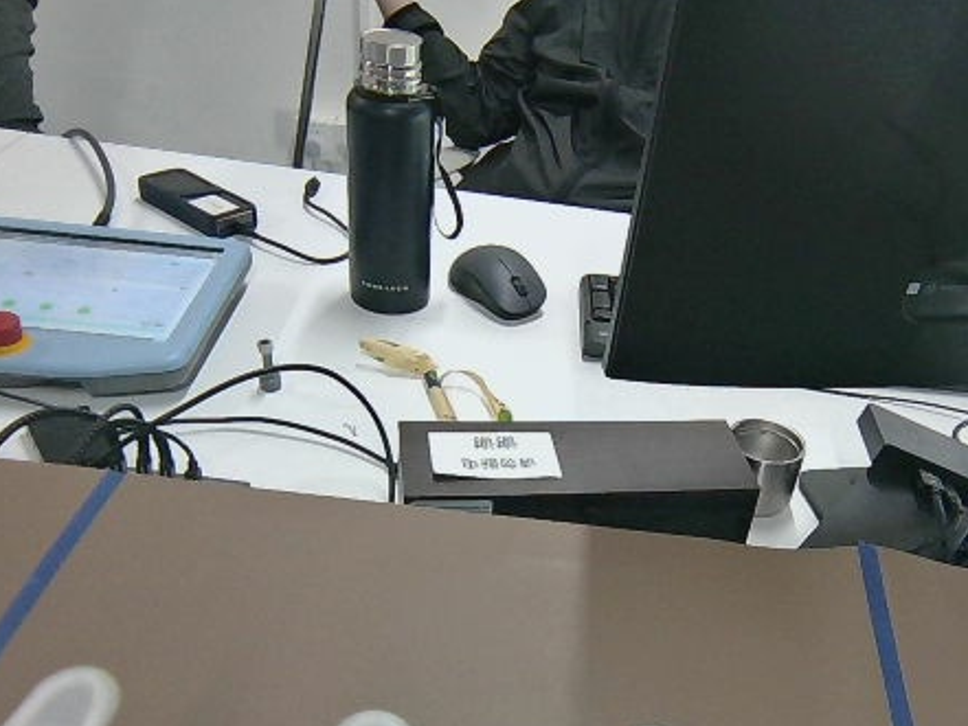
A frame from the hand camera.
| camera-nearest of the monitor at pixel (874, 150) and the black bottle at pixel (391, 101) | The monitor. |
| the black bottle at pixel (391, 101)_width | 6.8 centimeters. |
